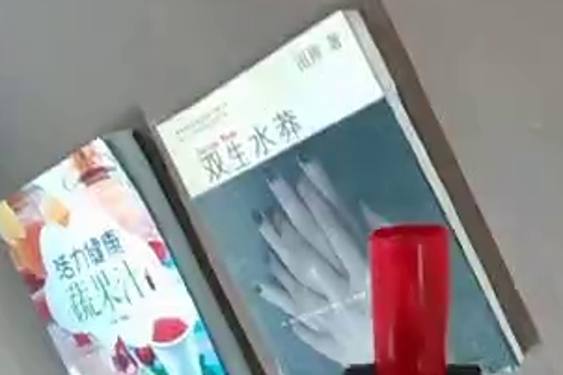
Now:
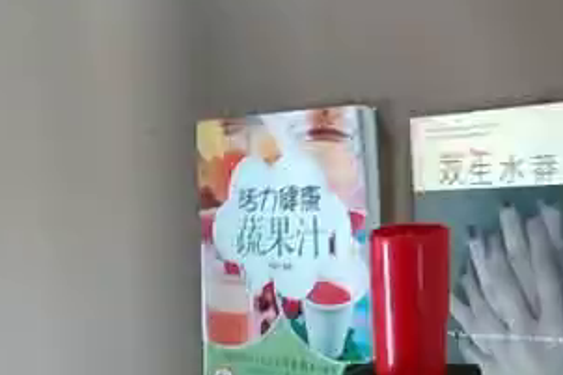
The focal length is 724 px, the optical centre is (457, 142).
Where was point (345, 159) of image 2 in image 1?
[120, 192]
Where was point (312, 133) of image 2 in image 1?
[83, 179]
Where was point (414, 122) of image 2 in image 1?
[163, 129]
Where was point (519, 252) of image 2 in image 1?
[303, 220]
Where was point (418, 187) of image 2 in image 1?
[193, 193]
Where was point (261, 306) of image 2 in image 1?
[122, 365]
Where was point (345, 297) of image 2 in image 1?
[183, 326]
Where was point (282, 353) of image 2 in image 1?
out of view
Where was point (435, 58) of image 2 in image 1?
[157, 56]
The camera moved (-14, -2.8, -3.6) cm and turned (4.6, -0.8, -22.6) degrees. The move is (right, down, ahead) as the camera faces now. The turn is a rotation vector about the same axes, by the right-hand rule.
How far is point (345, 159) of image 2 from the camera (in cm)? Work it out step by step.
Same point in image 1: (120, 192)
Lens distortion: small
Without the rotation = (120, 192) rotated by (-4.6, 0.8, 22.6) degrees = (127, 117)
Disparity in x = 127 − 345 = -218 px
Pixels from centre = 127 − 457 = -330 px
Depth = (focal length × move right − pixels from centre × move ahead) / disparity = (724 × (-14) − (-330) × (-3.6)) / (-218) = (-10136 − 1188) / (-218) = -11324 / (-218) = 51.9 cm
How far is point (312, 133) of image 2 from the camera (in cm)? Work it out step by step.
Same point in image 1: (83, 179)
Lens distortion: small
Without the rotation = (83, 179) rotated by (-4.6, 0.8, 22.6) degrees = (99, 92)
Disparity in x = 99 − 312 = -213 px
Pixels from centre = 99 − 457 = -358 px
Depth = (focal length × move right − pixels from centre × move ahead) / disparity = (724 × (-14) − (-358) × (-3.6)) / (-213) = (-10136 − 1288.8) / (-213) = -11424.8 / (-213) = 53.6 cm
